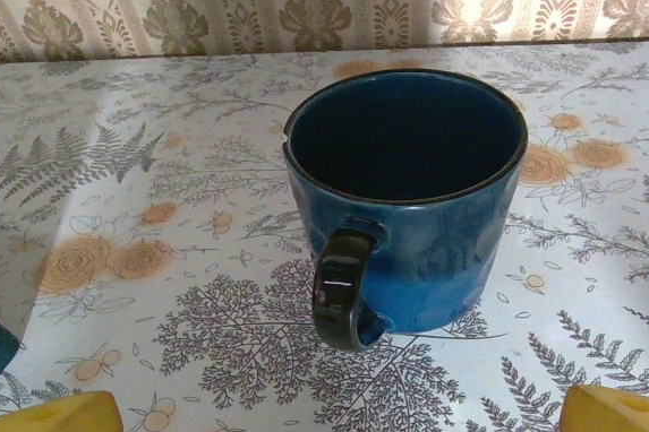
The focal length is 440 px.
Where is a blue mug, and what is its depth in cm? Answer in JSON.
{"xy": [403, 158], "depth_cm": 20.8}
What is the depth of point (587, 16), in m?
0.378
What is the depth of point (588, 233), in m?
0.232
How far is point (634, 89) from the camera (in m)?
0.321
